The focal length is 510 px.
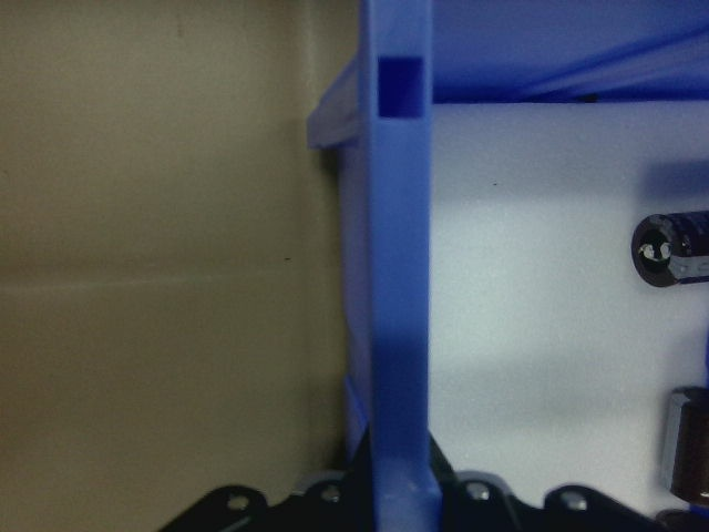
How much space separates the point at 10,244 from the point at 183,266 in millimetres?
71

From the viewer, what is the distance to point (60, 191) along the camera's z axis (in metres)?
0.217

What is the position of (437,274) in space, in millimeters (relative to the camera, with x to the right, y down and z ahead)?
(38, 4, 248)

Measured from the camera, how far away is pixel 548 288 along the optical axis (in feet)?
0.854

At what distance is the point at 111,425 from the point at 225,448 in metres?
0.052

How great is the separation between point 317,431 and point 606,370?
0.157 m

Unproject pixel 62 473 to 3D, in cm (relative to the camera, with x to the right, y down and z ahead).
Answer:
(-13.5, 9.5, 23.3)

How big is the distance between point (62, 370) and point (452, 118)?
21.0 centimetres

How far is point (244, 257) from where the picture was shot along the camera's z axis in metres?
0.233

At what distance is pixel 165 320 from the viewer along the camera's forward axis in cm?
23.1

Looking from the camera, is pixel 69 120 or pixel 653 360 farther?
pixel 653 360

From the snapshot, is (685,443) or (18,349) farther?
(685,443)

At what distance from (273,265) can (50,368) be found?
0.107 meters

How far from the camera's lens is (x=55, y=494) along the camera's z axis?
23.3cm

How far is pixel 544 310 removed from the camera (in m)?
0.262

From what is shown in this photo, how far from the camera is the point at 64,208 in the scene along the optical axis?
218 millimetres

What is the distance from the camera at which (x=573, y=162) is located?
25.2 centimetres

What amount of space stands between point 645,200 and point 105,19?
26.5 centimetres

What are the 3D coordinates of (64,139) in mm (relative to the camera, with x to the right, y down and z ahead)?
(-123, -53, 214)

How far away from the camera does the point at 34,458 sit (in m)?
0.230
